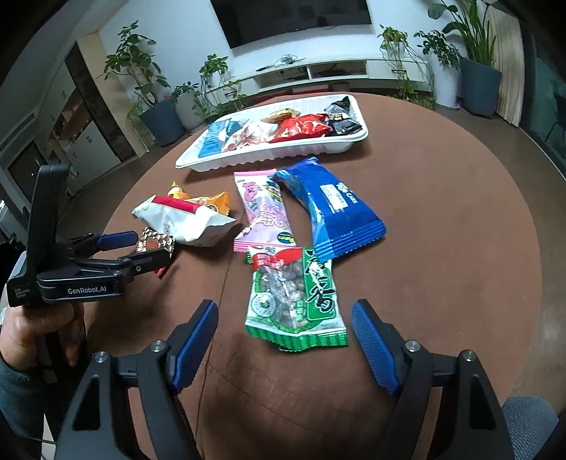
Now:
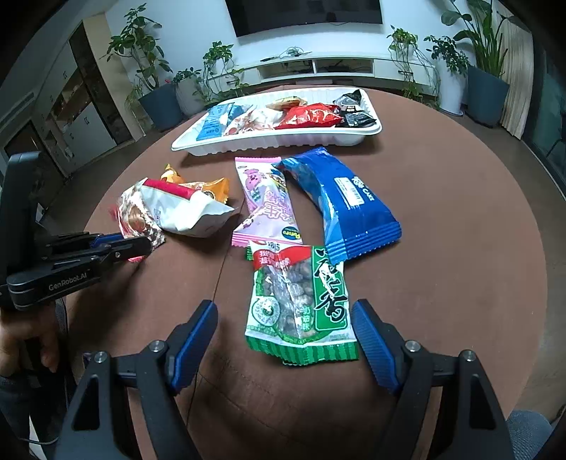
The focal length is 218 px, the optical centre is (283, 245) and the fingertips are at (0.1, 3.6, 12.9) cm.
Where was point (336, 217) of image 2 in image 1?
[322, 220]
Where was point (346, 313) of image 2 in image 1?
[334, 304]
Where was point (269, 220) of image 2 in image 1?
[265, 228]
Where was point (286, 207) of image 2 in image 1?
[281, 215]
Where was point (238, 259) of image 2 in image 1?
[240, 263]
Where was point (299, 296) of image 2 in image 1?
[293, 291]
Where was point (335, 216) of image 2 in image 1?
[322, 219]
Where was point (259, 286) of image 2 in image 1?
[257, 284]
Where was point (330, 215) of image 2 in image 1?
[317, 219]
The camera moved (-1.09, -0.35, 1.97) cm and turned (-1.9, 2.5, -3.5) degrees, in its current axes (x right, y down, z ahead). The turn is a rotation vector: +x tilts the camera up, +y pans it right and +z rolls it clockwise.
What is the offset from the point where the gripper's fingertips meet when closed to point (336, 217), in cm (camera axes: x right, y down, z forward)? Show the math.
Same point in image 1: (322, 220)
Lens distortion: small
Corrected for the turn = (322, 220) rotated by (1.9, -2.5, 3.5) degrees = (314, 215)
Disparity in x = 314 - 336 = -22 px
Pixels from centre = 314 - 283 = 31 px
Depth = (focal length * move right - pixels from centre * move ahead) / disparity = (218 * (-1.09) - 31 * 1.97) / (-22) = (-237.62 - 61.07) / (-22) = -298.69 / (-22) = 13.6 cm
Right of the camera = (x - centre x) * depth / focal length = (336 - 283) * 13.6 / 218 = 3.3 cm
Down from the camera = (y - centre y) * depth / focal length = (217 - 245) * 13.6 / 218 = -1.7 cm
Offset = (right, down, depth) - fingertips = (3.3, -1.7, 13.6) - (0.1, 3.6, 12.9) = (3.2, -5.3, 0.7) cm
Would closing now pinch that exact spot? no
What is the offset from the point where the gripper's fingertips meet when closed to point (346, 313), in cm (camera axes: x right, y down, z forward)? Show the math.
Same point in image 1: (334, 304)
Lens distortion: too large to triangulate
Depth: about 11.5 cm
Right of the camera: about 3.6 cm
Down from the camera: about 3.8 cm
Offset = (right, down, depth) - fingertips = (3.6, 3.8, 11.5) - (0.1, 3.6, 12.9) = (3.5, 0.2, -1.4) cm
Would closing now pinch that exact spot? maybe
